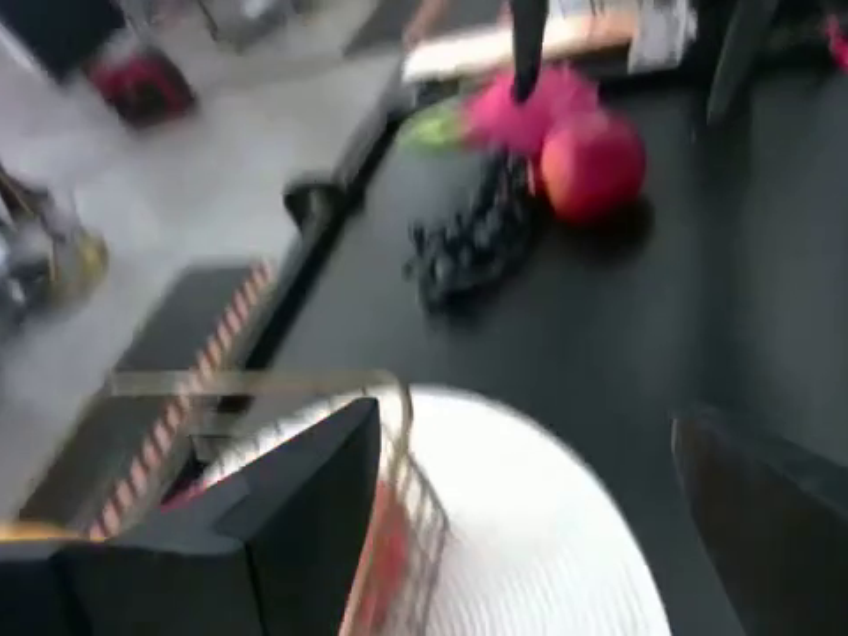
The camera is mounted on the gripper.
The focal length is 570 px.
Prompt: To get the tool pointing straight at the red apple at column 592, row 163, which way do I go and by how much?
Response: 0.074 m to the right; 0.022 m up

